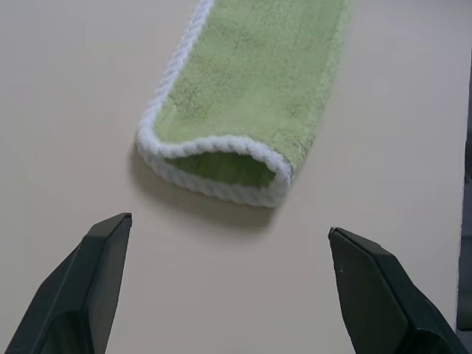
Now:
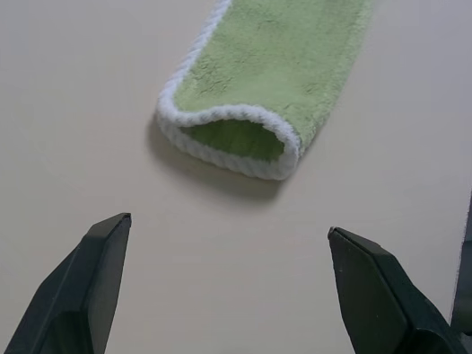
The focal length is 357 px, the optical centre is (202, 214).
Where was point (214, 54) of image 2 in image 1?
[193, 77]
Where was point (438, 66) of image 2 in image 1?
[417, 78]
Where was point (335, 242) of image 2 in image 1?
on the gripper
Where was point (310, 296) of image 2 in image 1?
[313, 328]
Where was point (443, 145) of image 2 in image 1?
[431, 160]
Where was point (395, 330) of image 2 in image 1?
on the gripper
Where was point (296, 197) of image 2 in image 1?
[289, 224]
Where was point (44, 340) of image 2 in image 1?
on the gripper
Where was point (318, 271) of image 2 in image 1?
[318, 302]
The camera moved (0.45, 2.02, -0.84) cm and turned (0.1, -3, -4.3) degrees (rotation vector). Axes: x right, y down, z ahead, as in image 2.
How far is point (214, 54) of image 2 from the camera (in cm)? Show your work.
Same point in image 1: (193, 77)
Lens distortion: small
Without the rotation = (193, 77) rotated by (-0.1, 3, 4.3) degrees = (222, 78)
Shift in y = 78 − 54 = 24 px
Pixels from centre = 78 − 214 = -136 px
Depth = (focal length × move down − pixels from centre × move ahead) / shift = (357 × 2.02 − (-136) × (-0.84)) / 24 = (721.14 − 114.24) / 24 = 606.9 / 24 = 25.3 cm
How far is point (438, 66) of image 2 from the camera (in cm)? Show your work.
Same point in image 1: (417, 78)
Lens distortion: small
Without the rotation = (417, 78) rotated by (-0.1, 3, 4.3) degrees = (453, 92)
Shift in y = 92 − 66 = 26 px
Pixels from centre = 92 − 214 = -122 px
Depth = (focal length × move down − pixels from centre × move ahead) / shift = (357 × 2.02 − (-122) × (-0.84)) / 26 = (721.14 − 102.48) / 26 = 618.66 / 26 = 23.8 cm
